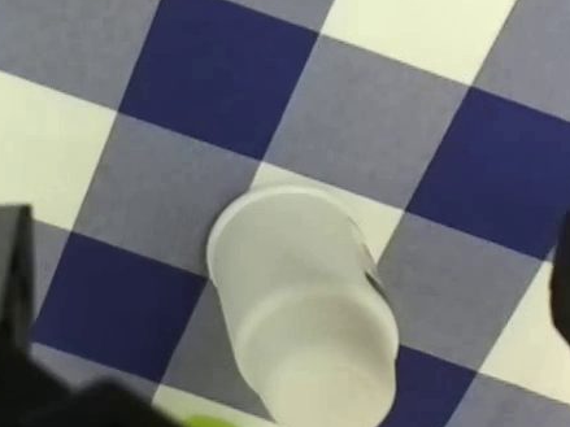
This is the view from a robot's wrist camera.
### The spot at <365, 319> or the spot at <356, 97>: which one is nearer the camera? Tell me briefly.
Closer: the spot at <365, 319>

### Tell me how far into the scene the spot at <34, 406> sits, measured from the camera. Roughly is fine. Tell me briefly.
The spot at <34, 406> sits about 10 centimetres away.

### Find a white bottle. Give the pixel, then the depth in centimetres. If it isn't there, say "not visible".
<304, 313>, 23 centimetres

